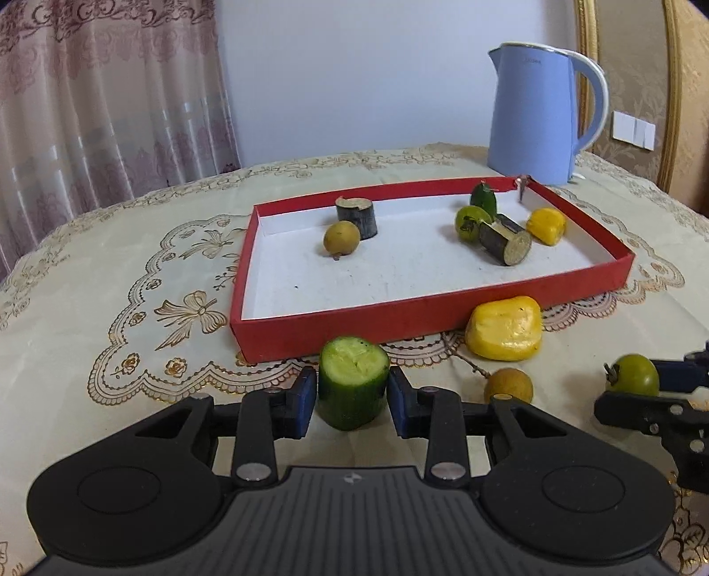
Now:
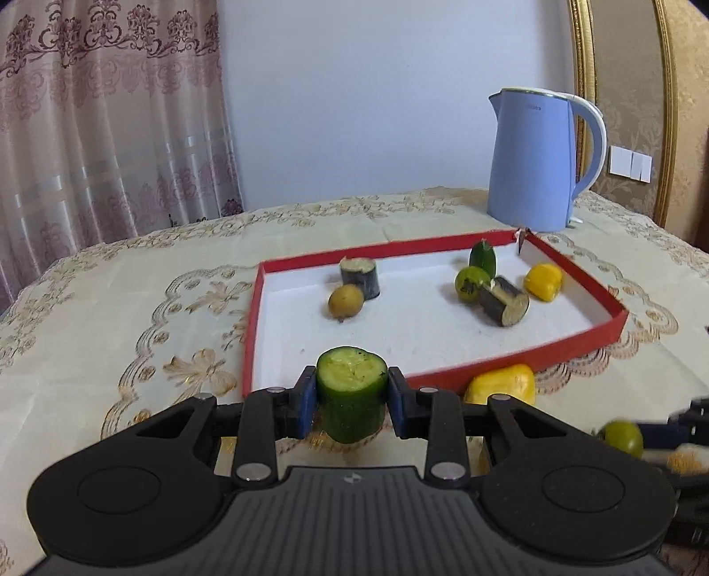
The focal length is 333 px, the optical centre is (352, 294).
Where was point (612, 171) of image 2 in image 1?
[615, 136]
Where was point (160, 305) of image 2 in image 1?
[154, 255]
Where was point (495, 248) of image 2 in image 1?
[496, 194]
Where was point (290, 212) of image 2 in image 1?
[287, 166]
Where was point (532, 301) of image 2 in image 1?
[534, 243]
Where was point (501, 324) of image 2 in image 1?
[503, 262]
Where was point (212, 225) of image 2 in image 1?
[209, 181]
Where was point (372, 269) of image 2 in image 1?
[369, 207]
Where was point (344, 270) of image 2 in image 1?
[339, 207]
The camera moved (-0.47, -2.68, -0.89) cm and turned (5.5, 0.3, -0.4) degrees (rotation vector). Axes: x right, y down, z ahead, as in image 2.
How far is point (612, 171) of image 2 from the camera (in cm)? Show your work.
Same point in image 1: (615, 136)
Lens distortion: too large to triangulate
Depth by eye ~ 73.5 cm
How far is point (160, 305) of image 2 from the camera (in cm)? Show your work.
Same point in image 1: (154, 255)
Lens distortion: too large to triangulate
Depth by eye ~ 33.8 cm
